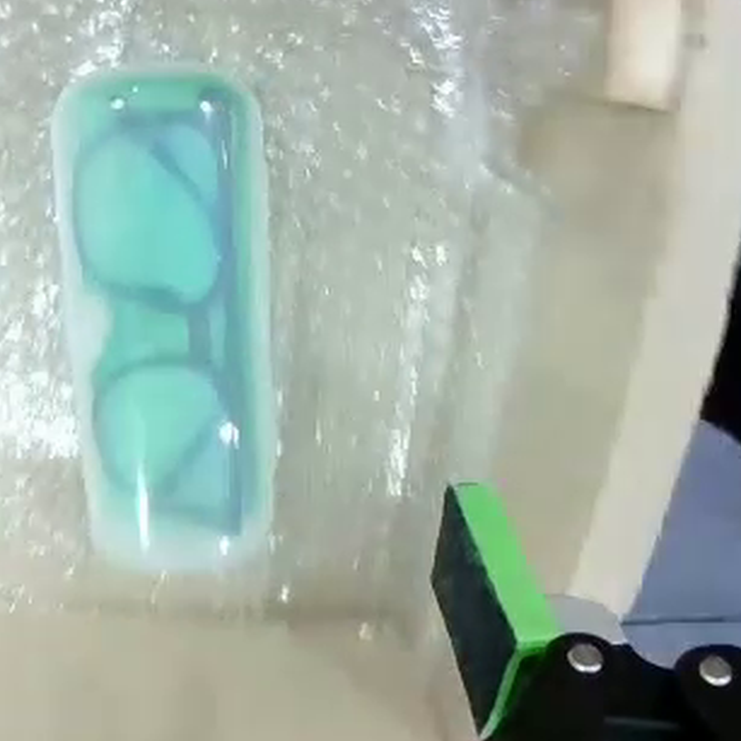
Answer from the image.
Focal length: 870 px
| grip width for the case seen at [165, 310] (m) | 0.060 |
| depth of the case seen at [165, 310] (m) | 0.259 |
